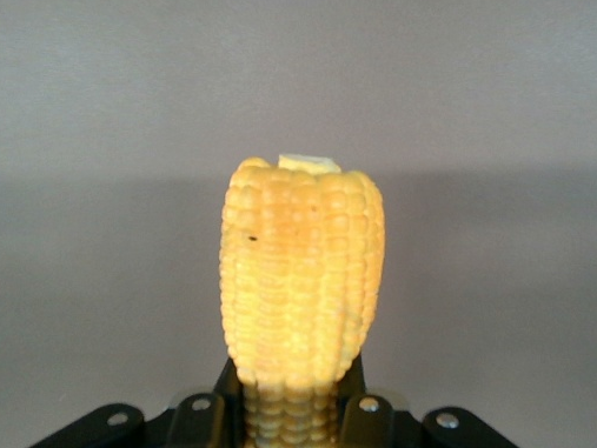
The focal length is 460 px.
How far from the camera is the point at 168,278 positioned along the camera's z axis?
265 mm

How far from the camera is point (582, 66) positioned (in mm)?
222

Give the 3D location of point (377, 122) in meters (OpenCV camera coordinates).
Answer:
(0.042, -0.054, 0.237)

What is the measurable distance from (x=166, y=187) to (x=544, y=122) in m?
0.206

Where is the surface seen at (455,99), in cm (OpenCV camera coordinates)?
(8.2, -6.5, 23.1)

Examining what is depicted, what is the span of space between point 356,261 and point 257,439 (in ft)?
0.198

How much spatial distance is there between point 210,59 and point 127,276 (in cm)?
13.0

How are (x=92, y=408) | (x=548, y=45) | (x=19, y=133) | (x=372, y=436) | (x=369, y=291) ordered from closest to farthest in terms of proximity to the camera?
1. (x=372, y=436)
2. (x=369, y=291)
3. (x=548, y=45)
4. (x=19, y=133)
5. (x=92, y=408)

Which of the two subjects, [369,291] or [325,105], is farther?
[325,105]

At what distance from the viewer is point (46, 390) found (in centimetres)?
28.7

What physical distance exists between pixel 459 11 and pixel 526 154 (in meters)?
0.083

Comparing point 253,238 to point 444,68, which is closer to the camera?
point 253,238

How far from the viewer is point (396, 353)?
0.265 m

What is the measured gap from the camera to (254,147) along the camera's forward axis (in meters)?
0.245

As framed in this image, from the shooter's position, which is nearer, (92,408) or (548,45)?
(548,45)

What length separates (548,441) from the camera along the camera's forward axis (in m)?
0.271

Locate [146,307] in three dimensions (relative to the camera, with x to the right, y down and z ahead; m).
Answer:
(-0.087, 0.048, 0.270)

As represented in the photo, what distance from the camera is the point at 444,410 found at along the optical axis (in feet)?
0.365

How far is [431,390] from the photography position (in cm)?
26.9

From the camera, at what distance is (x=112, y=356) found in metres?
0.279

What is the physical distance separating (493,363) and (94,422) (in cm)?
22.4

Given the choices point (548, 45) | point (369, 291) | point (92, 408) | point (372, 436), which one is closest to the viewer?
point (372, 436)

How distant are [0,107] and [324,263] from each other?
0.728ft
